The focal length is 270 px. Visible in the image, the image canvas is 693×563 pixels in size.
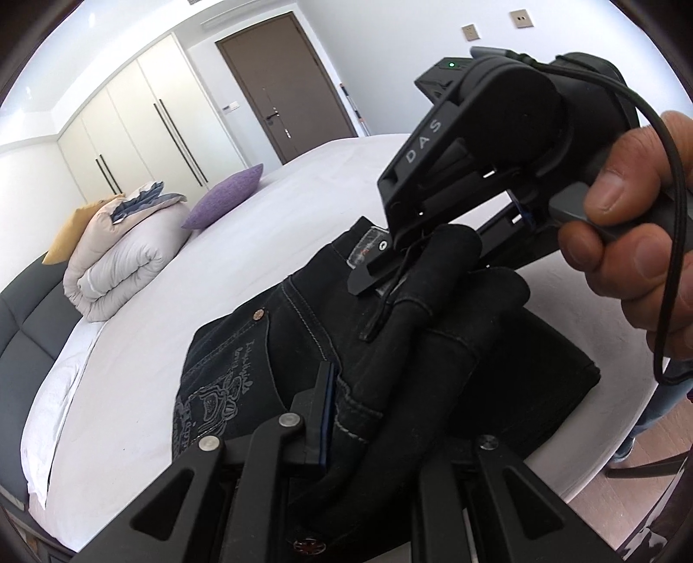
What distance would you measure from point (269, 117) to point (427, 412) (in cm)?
309.1

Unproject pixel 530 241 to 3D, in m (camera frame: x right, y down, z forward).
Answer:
(0.102, -0.032, 0.120)

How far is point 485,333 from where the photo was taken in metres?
0.080

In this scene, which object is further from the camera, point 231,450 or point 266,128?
point 266,128

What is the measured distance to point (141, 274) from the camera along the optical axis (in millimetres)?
843

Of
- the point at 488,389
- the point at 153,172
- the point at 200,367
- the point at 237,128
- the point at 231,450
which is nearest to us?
the point at 231,450

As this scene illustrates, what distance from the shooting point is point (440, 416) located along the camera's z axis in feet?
0.231

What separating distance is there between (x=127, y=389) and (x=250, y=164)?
273.1 centimetres

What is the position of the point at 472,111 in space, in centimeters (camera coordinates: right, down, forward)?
(4.1, -6.2, 6.4)

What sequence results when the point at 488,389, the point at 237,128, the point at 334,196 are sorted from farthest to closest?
the point at 237,128, the point at 334,196, the point at 488,389

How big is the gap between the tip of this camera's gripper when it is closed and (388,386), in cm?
5.9

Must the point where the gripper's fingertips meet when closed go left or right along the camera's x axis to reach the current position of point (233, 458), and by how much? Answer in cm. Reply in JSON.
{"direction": "left", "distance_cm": 3.5}

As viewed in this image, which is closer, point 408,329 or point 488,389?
point 408,329

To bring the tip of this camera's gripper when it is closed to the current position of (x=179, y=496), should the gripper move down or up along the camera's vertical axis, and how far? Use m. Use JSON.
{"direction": "down", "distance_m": 0.019}

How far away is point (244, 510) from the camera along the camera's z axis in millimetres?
43

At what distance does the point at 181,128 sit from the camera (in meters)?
1.654

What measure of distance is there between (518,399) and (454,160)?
0.118 m

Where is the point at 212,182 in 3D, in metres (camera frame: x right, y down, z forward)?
(-1.227, -1.067, 2.028)

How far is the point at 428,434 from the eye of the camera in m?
0.068

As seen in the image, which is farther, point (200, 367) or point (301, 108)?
point (301, 108)

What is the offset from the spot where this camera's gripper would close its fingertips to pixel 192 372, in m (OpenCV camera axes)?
(-0.141, 0.031, 0.076)

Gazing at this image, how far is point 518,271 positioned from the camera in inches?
6.87

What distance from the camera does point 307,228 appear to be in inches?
16.71

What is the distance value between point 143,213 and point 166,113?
5.336ft

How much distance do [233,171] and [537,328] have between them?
2514 millimetres

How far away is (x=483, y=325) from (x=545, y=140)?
7.8 centimetres

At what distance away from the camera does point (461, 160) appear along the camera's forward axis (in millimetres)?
88
